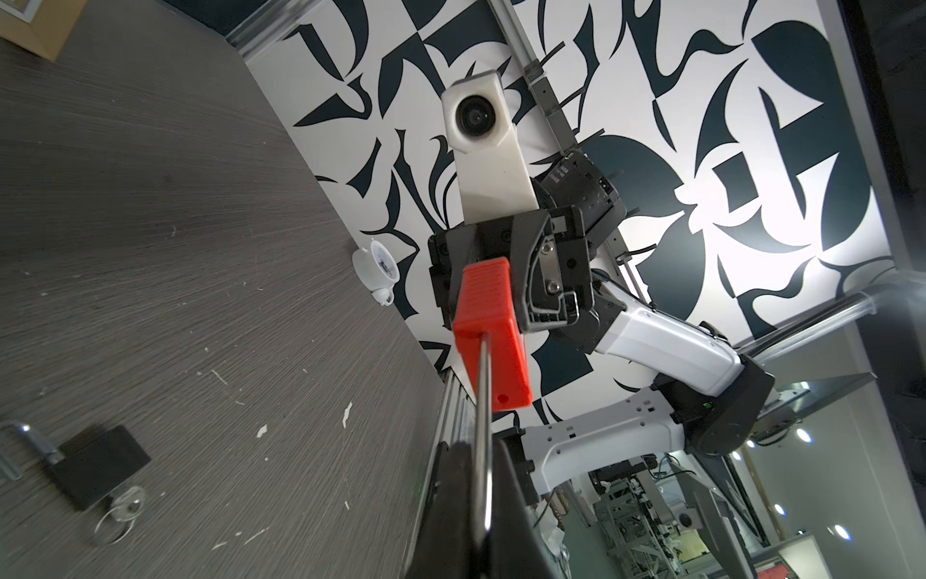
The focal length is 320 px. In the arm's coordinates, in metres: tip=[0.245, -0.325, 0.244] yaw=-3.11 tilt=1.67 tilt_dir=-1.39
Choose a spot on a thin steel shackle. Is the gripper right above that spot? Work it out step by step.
Thin steel shackle: at (483, 426)
Going straight down, the gripper lands: below the image
Gap right in the image ≈ -0.013 m
Gap up in the image ≈ -0.008 m (measured in the arm's xy plane; from this camera angle, the point appears above the landing spot)
Image right, in the arm's axes = (cos(yaw), sin(yaw)) = (cos(-3.11), sin(-3.11)) = (-1.000, -0.032)
Image up, in the arm's axes = (-sin(yaw), cos(yaw)) = (0.032, -1.000)
Move = gap right × image right + gap up × image up = -0.013 × (-1.000, -0.032) + (-0.008) × (0.032, -1.000) = (0.013, 0.008) m
Target = tip + move = (0.245, -0.325) + (0.013, 0.008) = (0.258, -0.317) m
Distance to move = √(0.013² + 0.008²) = 0.015 m
Lined up (within 0.02 m)? 0.015 < 0.02, so yes
